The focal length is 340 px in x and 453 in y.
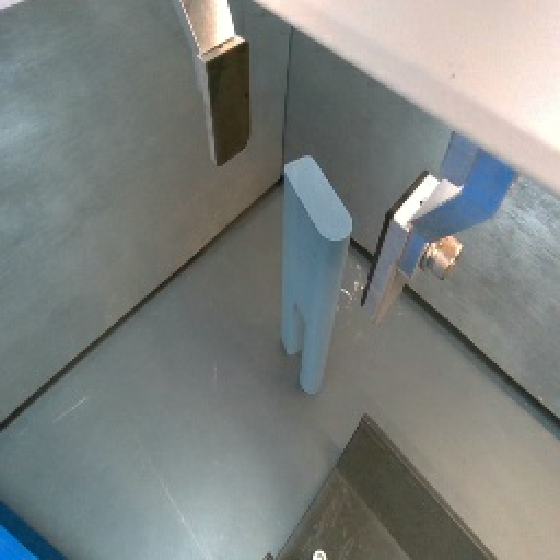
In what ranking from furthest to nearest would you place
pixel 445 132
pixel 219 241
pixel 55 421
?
1. pixel 219 241
2. pixel 445 132
3. pixel 55 421

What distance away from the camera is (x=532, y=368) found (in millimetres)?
284

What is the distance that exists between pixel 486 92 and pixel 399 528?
0.789 ft

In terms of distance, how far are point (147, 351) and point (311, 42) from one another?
30.7 centimetres

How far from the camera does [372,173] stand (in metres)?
0.35

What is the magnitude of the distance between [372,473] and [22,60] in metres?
0.37

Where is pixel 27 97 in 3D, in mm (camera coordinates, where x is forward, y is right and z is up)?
(279, -202, 114)

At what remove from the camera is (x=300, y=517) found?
25.4 cm

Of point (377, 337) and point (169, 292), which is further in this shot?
point (169, 292)

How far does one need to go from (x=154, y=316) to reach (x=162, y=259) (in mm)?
43

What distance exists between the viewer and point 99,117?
306 mm

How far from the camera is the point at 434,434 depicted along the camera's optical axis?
0.919 ft

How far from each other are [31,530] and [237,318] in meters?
0.20

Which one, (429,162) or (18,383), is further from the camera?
(429,162)

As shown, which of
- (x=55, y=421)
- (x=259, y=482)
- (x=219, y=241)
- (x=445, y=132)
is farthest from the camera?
(x=219, y=241)

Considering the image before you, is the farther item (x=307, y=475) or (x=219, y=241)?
(x=219, y=241)

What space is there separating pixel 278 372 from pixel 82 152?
8.98 inches

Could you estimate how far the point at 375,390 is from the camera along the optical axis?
298 millimetres

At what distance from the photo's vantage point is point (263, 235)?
380mm

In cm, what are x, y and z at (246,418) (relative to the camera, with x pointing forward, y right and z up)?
(28.7, -2.3, -8.6)

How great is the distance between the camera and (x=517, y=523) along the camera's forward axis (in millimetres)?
250

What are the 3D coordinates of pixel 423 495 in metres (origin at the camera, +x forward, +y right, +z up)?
(0.228, 0.101, -0.108)

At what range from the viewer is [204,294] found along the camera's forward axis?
1.131 feet
